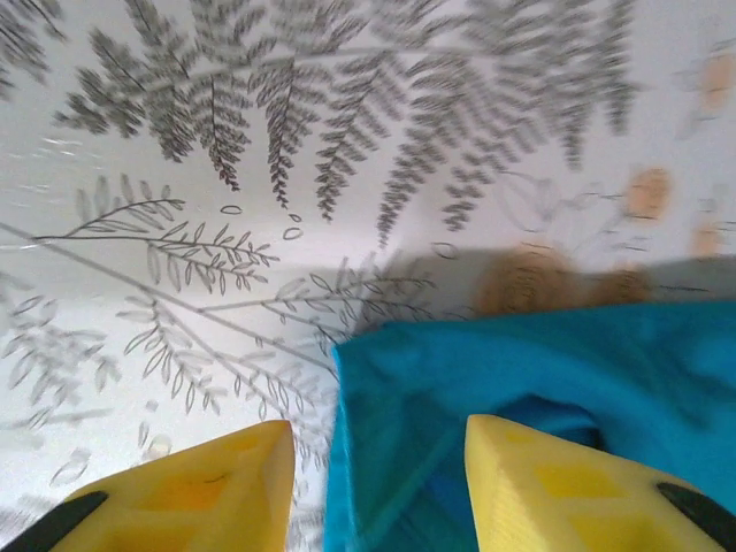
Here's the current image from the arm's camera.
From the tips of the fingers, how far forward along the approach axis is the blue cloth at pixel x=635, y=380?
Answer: 4.0 cm
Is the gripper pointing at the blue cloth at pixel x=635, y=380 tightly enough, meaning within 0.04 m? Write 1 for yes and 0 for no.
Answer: 0
